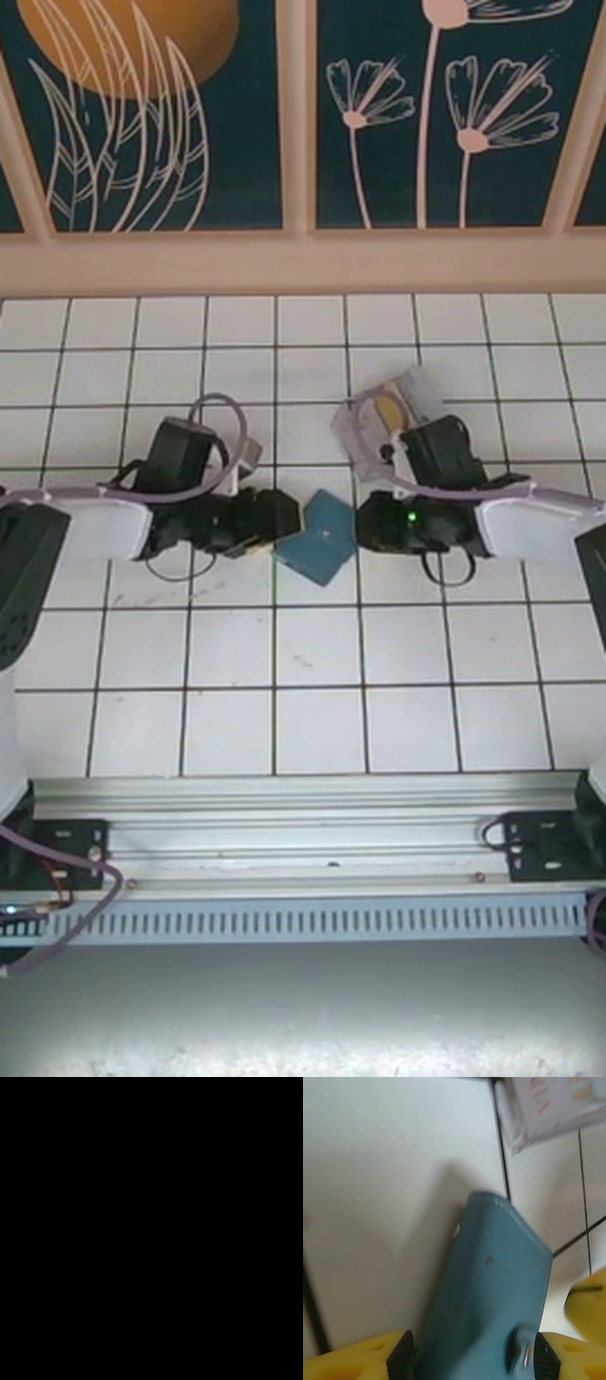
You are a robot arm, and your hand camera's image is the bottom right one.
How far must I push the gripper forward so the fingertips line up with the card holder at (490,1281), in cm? 1.7cm.
